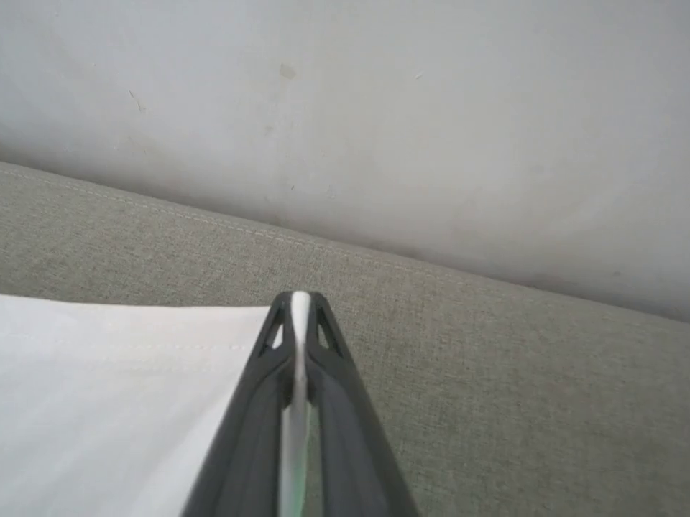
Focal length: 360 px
The camera is separated from the spot at (x=185, y=23) by 0.178 metres.
Between the spot at (x=626, y=101) and the spot at (x=189, y=149), the object deeper in the scene is the spot at (x=189, y=149).
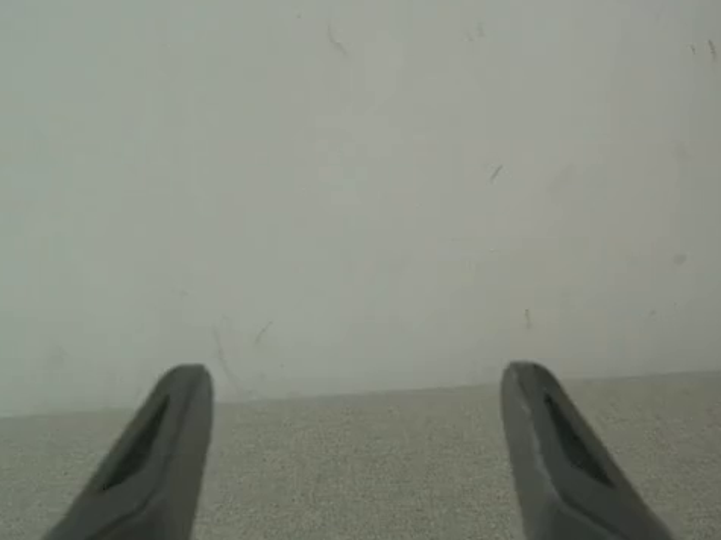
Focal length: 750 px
The camera is separated from the spot at (x=697, y=85) by 0.556 metres.
Between the spot at (x=642, y=387) and the spot at (x=574, y=507), the object deeper in the scene is the spot at (x=642, y=387).
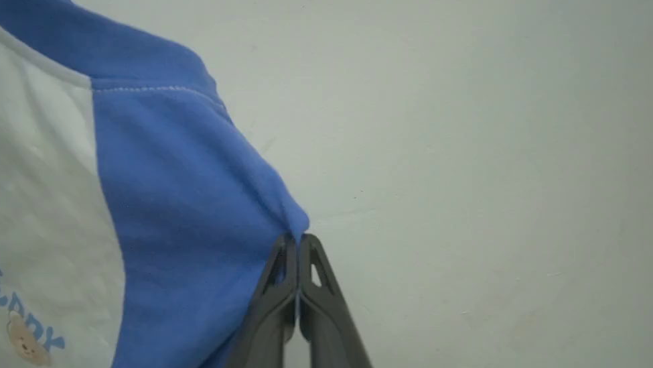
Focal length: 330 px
The camera is separated from the spot at (x=526, y=305) by 0.204 metres.
